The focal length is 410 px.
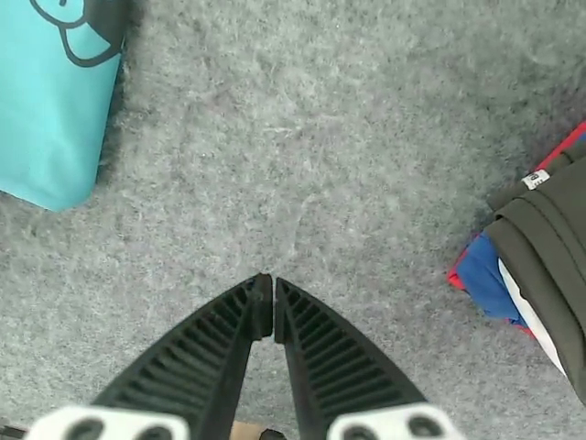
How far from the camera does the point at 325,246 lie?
243 millimetres

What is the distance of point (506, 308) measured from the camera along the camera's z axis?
232mm

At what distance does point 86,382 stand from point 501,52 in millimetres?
314

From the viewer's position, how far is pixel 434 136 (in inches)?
8.86

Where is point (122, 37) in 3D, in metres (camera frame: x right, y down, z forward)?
(-0.085, -0.087, 0.197)

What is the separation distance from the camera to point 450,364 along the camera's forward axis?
0.887ft

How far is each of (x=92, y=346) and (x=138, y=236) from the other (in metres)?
0.082

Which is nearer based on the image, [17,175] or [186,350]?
[186,350]

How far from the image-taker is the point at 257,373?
0.269 m

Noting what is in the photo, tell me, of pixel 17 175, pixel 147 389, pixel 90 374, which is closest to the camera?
pixel 147 389

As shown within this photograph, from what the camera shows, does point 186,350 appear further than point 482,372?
No

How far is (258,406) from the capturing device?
0.908 feet

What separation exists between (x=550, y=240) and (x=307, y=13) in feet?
0.505

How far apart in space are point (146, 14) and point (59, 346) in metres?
0.204

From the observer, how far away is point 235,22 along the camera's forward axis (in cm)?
20.6

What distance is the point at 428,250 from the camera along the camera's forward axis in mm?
245

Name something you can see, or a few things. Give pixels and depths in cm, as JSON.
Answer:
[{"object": "teal shirt", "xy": [46, 101], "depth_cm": 18.9}]

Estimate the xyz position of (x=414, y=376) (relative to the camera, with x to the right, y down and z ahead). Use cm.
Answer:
(7.4, 10.3, 27.3)
